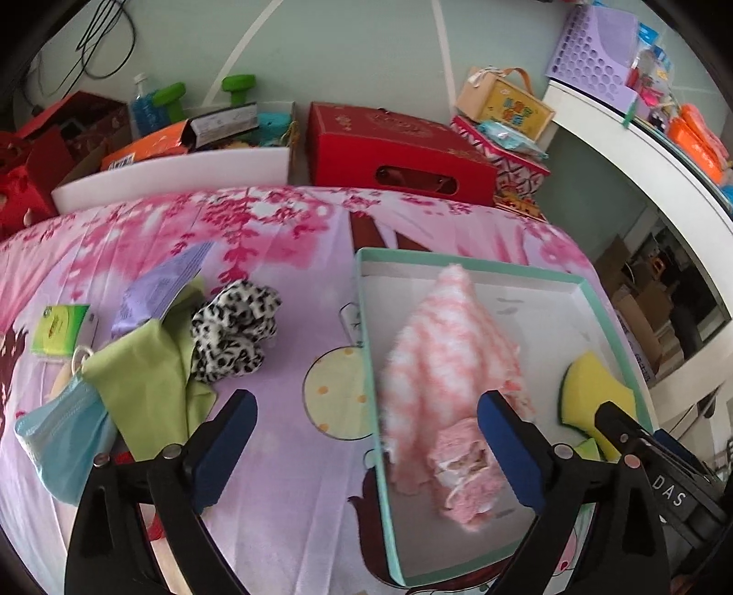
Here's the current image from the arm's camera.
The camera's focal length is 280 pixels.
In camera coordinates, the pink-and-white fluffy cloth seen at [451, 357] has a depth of 16.7 cm.
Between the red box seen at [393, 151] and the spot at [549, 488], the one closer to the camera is the spot at [549, 488].
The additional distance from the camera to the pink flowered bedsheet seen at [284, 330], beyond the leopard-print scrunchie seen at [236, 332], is 5.5 cm.
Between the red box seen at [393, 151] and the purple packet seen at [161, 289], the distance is 37.4 cm.
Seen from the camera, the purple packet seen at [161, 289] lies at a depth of 12.7 cm.
